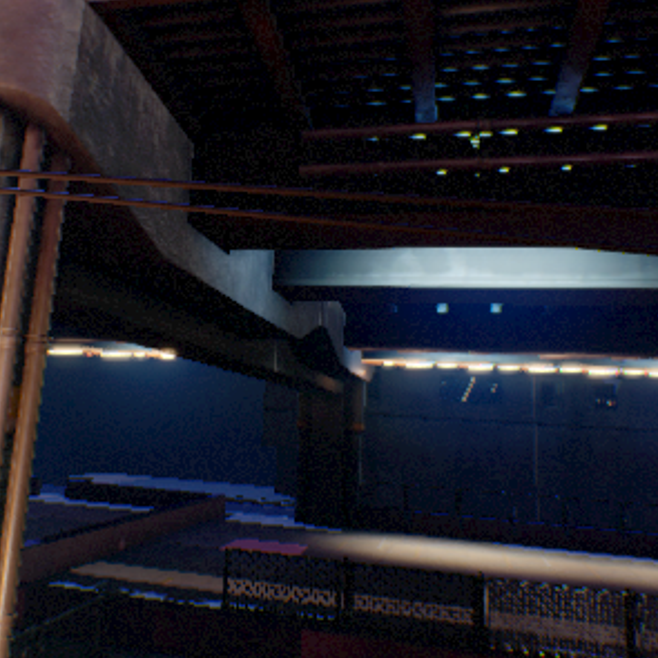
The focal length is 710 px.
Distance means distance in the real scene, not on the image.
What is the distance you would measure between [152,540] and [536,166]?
2304 cm

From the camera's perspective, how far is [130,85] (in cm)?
839

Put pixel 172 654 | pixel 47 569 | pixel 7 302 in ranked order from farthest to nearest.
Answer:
pixel 47 569
pixel 172 654
pixel 7 302

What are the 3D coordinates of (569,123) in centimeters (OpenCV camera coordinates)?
(310, -273, 949)

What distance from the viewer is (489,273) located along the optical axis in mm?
15166

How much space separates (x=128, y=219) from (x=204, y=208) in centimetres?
547

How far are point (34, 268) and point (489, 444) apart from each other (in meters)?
41.6

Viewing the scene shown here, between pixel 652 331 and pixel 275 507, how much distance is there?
26.7m

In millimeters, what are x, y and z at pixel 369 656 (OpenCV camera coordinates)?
(650, 6003, 14306)

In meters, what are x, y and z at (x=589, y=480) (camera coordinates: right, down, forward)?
(15.57, 8.85, 47.10)

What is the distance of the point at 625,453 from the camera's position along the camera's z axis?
45098 mm

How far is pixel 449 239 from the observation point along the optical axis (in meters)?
11.5

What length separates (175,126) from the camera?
9.88 meters

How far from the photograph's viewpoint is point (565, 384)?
48.0 m

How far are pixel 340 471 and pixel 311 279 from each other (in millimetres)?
21741

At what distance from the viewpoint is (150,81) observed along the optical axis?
901 centimetres

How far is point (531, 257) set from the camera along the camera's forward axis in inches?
593

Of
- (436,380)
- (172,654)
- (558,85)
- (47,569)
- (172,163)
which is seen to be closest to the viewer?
(558,85)

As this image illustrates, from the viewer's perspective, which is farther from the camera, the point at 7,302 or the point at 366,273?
the point at 366,273

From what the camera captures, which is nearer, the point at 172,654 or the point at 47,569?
the point at 172,654

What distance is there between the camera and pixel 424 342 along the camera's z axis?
1037 inches

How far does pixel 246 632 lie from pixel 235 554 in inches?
479

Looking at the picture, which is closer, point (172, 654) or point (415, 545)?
point (172, 654)
